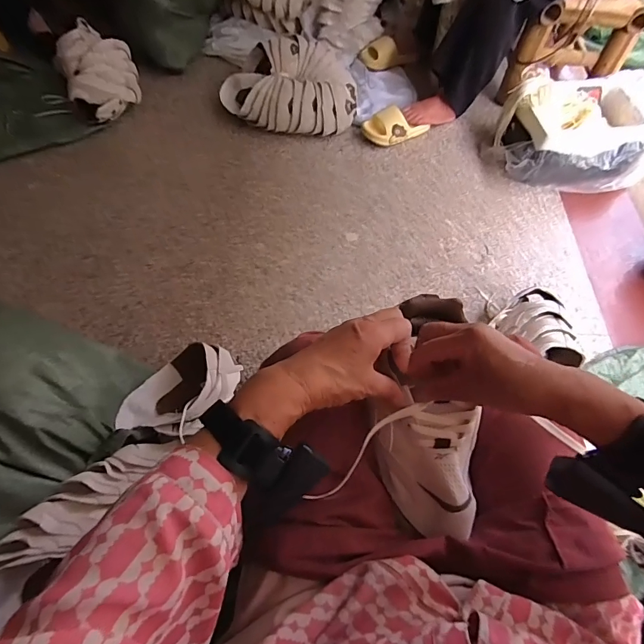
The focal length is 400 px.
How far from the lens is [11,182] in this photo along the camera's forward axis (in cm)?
120.4

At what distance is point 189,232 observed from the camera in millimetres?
1096

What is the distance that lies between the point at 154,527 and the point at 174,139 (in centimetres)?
135.4

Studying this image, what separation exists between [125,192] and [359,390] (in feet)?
3.89

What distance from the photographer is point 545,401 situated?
0.30m

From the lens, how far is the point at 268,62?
1304mm

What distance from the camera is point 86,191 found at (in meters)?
1.23

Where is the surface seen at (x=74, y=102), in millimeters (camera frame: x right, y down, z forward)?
(-746, -662, 1250)

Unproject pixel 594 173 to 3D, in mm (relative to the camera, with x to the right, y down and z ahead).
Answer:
(802, -434, 1157)

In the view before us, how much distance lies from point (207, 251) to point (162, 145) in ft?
1.67

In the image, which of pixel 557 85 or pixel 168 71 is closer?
pixel 557 85

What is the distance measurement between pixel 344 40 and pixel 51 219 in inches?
46.75

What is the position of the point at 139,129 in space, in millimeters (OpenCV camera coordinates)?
(-597, -630, 1350)

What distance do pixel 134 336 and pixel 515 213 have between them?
1.09 meters

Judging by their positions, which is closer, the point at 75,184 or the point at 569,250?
the point at 569,250

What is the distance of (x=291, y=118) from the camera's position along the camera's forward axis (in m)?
1.26

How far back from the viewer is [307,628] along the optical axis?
0.29m

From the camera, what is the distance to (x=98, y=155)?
130.5 centimetres

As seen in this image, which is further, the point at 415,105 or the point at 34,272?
the point at 415,105

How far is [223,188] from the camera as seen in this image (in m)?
1.21

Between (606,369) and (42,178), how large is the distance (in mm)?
1625

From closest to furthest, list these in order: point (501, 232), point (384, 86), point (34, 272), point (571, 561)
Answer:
1. point (571, 561)
2. point (34, 272)
3. point (501, 232)
4. point (384, 86)

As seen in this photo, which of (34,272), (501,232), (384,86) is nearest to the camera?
(34,272)
